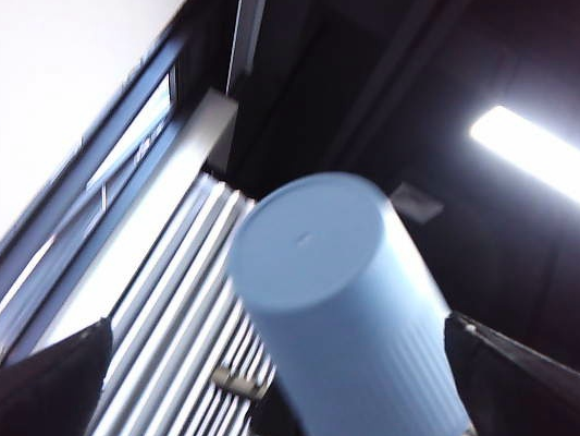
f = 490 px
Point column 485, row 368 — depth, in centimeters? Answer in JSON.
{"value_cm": 11.1}

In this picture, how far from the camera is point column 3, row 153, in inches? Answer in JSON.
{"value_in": 47.0}

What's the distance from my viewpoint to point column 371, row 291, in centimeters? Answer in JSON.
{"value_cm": 15.7}

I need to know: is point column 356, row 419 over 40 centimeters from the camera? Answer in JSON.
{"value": false}

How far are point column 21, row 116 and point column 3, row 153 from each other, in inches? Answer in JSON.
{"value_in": 3.9}

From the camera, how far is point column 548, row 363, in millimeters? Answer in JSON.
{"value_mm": 101}

